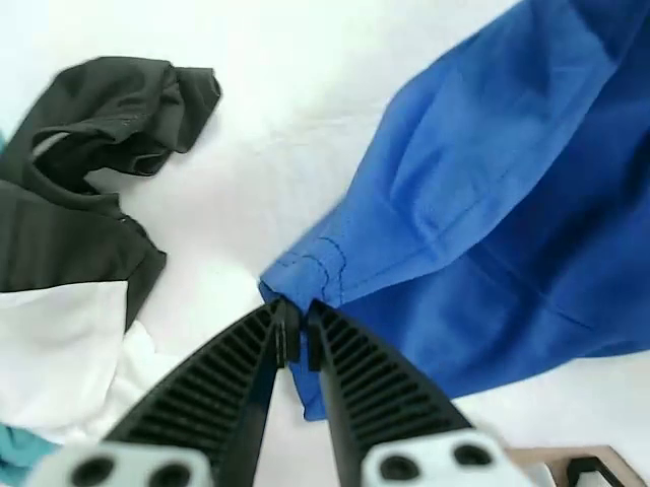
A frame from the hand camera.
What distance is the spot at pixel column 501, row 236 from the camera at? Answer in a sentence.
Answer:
The scene depth at the spot at pixel column 501, row 236 is 23.9 centimetres.
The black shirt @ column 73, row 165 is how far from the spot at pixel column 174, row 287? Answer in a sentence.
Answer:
distance from the spot at pixel column 174, row 287 to the black shirt @ column 73, row 165 is roughly 9.4 centimetres
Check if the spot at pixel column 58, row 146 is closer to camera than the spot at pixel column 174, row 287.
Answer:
Yes.
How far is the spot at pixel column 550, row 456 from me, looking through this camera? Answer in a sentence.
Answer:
Along the camera's viewing axis, the spot at pixel column 550, row 456 is 25.8 centimetres out.
